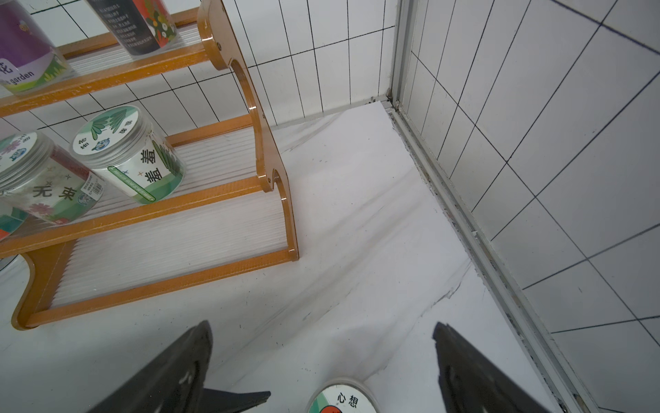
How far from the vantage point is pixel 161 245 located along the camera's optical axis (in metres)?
0.462

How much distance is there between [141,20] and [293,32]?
0.333 meters

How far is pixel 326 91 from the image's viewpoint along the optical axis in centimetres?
57.7

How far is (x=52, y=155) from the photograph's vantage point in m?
0.281

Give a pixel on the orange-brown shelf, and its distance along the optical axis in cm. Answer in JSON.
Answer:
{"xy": [161, 210], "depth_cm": 30.0}

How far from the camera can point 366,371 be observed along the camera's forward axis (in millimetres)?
311

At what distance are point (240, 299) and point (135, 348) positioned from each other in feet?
0.581

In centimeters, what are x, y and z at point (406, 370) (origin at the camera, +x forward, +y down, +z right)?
(30.5, 20.2, 11.4)

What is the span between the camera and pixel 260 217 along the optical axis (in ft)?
1.508

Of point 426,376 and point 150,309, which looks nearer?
point 426,376

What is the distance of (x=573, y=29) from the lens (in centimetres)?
23.7

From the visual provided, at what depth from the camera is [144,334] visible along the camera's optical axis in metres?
0.379

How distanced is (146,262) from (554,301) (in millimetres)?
670

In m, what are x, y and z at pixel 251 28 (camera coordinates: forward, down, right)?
(0.450, -0.324, -0.134)

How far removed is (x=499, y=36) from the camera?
317 mm

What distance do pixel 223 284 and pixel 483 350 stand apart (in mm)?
400

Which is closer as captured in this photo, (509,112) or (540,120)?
(540,120)

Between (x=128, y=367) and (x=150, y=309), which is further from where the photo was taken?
(x=150, y=309)
